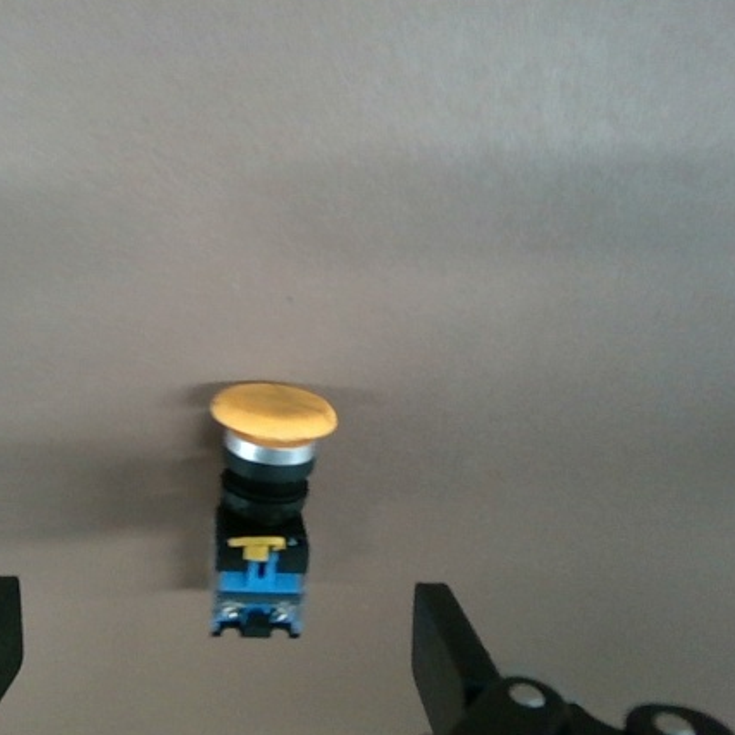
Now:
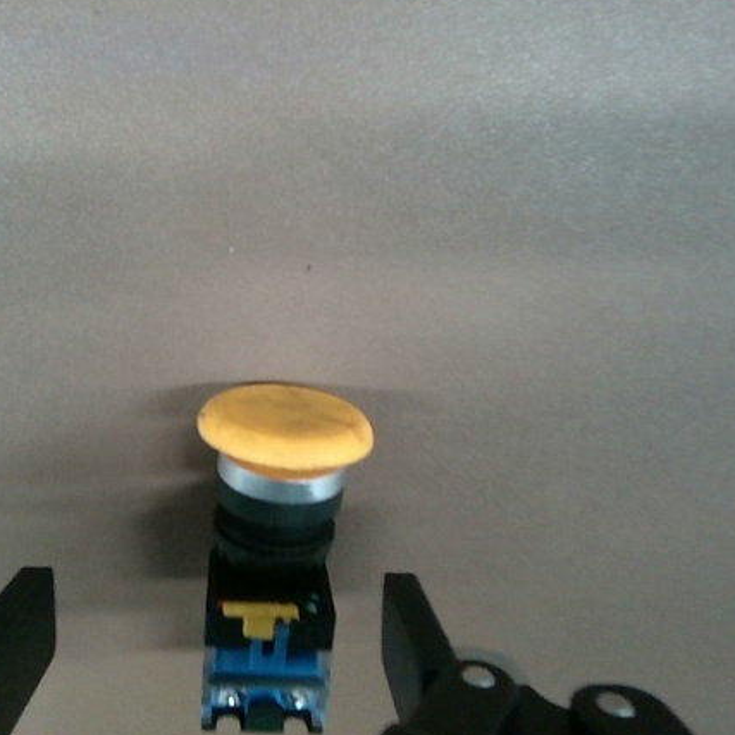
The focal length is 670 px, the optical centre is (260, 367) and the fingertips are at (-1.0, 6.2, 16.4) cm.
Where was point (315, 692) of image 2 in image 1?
[295, 607]
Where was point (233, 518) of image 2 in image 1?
[237, 477]
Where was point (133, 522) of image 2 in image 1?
[151, 484]
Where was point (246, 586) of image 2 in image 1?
[246, 526]
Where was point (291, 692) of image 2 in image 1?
[277, 607]
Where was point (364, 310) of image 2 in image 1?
[332, 330]
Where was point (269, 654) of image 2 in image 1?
[262, 577]
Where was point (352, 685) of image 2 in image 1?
[322, 602]
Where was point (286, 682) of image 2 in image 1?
[274, 598]
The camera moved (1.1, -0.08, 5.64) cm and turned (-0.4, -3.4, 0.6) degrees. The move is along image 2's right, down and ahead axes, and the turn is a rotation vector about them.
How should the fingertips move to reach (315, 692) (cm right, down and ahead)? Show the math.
Match in image 1: (295, 607)
Lens distortion: small
With the camera's turn undone = (295, 607) rotated by (0.4, 3.4, -0.6) degrees = (337, 602)
Shift in y = 602 - 692 = -90 px
Pixels from centre = 602 - 367 = 235 px
Depth = (focal length * move down - pixels from centre * move ahead) / shift = (670 * (-0.08) - 235 * 5.64) / (-90) = (-53.6 - 1325.4) / (-90) = -1379 / (-90) = 15.3 cm
Right of the camera = (x - centre x) * depth / focal length = (315 - 260) * 15.3 / 670 = 1.3 cm
Down from the camera = (y - centre y) * depth / focal length = (692 - 367) * 15.3 / 670 = 7.4 cm
Offset = (right, down, depth) - fingertips = (1.3, 7.4, 15.3) - (-1.0, 6.2, 16.4) = (2.3, 1.2, -1.1) cm
Would the fingertips close on that exact spot? maybe
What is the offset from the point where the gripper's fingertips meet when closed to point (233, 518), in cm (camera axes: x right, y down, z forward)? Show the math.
Match in image 1: (237, 477)
Lens distortion: small
With the camera's turn undone = (237, 477) rotated by (0.4, 3.4, -0.6) degrees = (278, 472)
Shift in y = 472 - 518 = -46 px
Pixels from centre = 472 - 367 = 105 px
Depth = (focal length * move down - pixels from centre * move ahead) / shift = (670 * (-0.08) - 105 * 5.64) / (-46) = (-53.6 - 592.2) / (-46) = -645.8 / (-46) = 14.0 cm
Right of the camera = (x - centre x) * depth / focal length = (233 - 260) * 14.0 / 670 = -0.6 cm
Down from the camera = (y - centre y) * depth / focal length = (518 - 367) * 14.0 / 670 = 3.2 cm
Offset = (right, down, depth) - fingertips = (-0.6, 3.2, 14.0) - (-1.0, 6.2, 16.4) = (0.4, -3.0, -2.4) cm
Would the fingertips close on that exact spot? no
